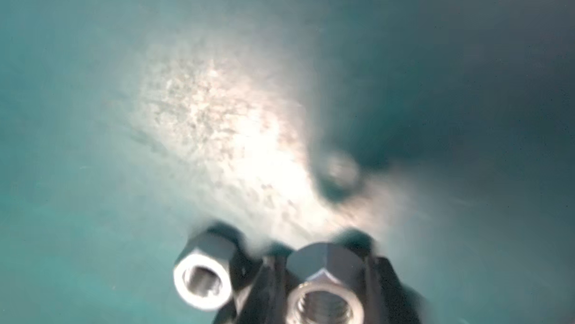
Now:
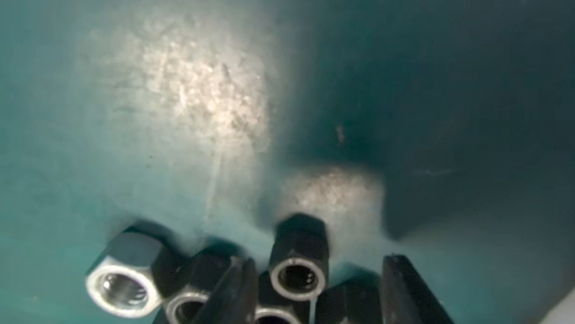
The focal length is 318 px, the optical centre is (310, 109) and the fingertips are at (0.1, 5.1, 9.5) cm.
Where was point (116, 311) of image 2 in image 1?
[194, 301]
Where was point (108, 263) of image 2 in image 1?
[194, 256]
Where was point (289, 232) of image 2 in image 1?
[338, 244]
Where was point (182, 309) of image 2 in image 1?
[245, 301]
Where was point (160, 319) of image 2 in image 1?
[226, 311]
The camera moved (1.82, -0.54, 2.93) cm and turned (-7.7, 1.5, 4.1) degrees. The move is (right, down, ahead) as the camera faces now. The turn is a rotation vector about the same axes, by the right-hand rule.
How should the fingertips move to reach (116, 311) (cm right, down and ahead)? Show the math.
In image 1: (194, 301)
Lens distortion: small
Without the rotation = (194, 301) rotated by (7.7, -1.5, -4.1) degrees = (205, 256)
Parallax in x = 205 − 116 = 89 px
Pixels from centre = 205 − 310 = -105 px
Depth = (focal length × move right − pixels from centre × move ahead) ÷ parallax = (318 × 1.82 − (-105) × 2.93) ÷ 89 = (578.76 − (-307.65)) ÷ 89 = 886.41 ÷ 89 = 10.0 cm
Right of the camera ≈ -6.1 cm
Down from the camera ≈ 5.9 cm
From the fingertips = (right, down, depth) − fingertips = (-6.1, 5.9, 10.0) − (0.1, 5.1, 9.5) = (-6.2, 0.8, 0.5) cm
Between the fingers? no
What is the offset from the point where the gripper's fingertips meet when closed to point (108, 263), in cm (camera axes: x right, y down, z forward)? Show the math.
In image 1: (194, 256)
Lens distortion: small
Without the rotation = (194, 256) rotated by (7.7, -1.5, -4.1) degrees = (200, 216)
Parallax in x = 200 − 108 = 92 px
Pixels from centre = 200 − 310 = -110 px
Depth = (focal length × move right − pixels from centre × move ahead) ÷ parallax = (318 × 1.82 − (-110) × 2.93) ÷ 92 = (578.76 − (-322.3)) ÷ 92 = 901.06 ÷ 92 = 9.8 cm
Right of the camera ≈ -6.2 cm
Down from the camera ≈ 4.4 cm
From the fingertips = (right, down, depth) − fingertips = (-6.2, 4.4, 9.8) − (0.1, 5.1, 9.5) = (-6.3, -0.7, 0.3) cm
Between the fingers? no
